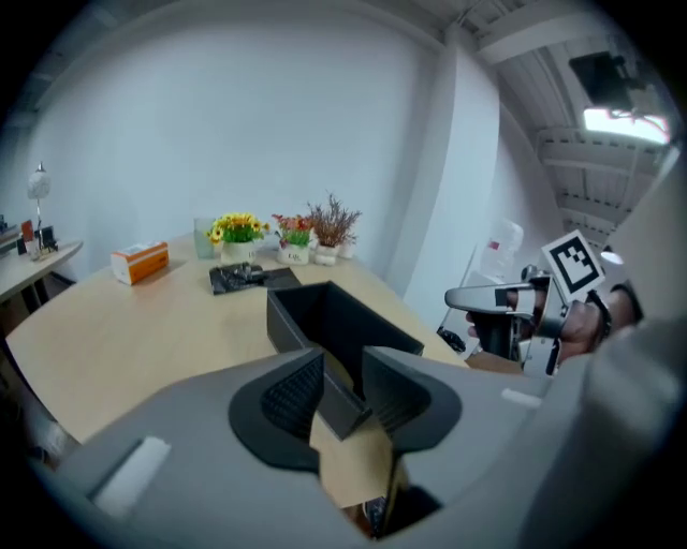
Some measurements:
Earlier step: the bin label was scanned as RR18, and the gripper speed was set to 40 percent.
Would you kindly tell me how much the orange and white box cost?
I'm sorry, but I can't tell the price of the orange and white box from the photo.

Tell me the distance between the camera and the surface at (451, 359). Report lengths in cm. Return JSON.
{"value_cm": 30.4}

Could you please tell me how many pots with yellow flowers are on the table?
There is one pot with yellow flowers on the table.

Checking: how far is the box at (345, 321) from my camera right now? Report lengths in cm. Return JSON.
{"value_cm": 26.4}

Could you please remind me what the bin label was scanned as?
The bin label was scanned as RR18.

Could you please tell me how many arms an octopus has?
An octopus has eight arms.

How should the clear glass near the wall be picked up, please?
Gently, with a light, steady grip.

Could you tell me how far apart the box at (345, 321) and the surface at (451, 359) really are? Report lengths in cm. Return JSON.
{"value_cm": 27.5}

